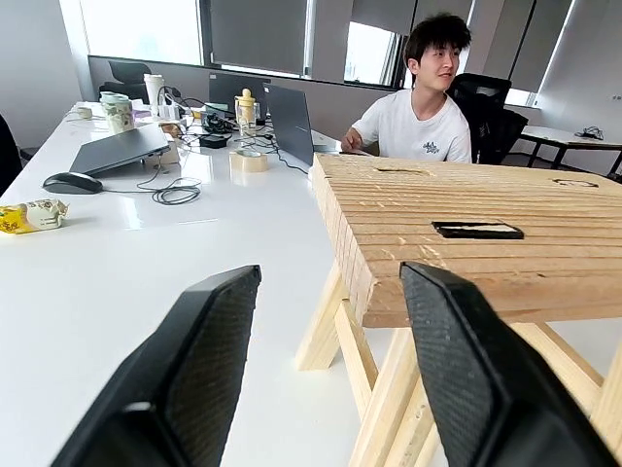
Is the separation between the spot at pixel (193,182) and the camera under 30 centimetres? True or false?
false
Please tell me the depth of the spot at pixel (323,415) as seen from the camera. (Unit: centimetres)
26.5
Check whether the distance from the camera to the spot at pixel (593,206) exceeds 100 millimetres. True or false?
true
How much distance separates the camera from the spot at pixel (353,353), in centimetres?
23.4
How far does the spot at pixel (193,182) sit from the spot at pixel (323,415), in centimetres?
57.9
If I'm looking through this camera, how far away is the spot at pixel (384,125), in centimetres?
109.9
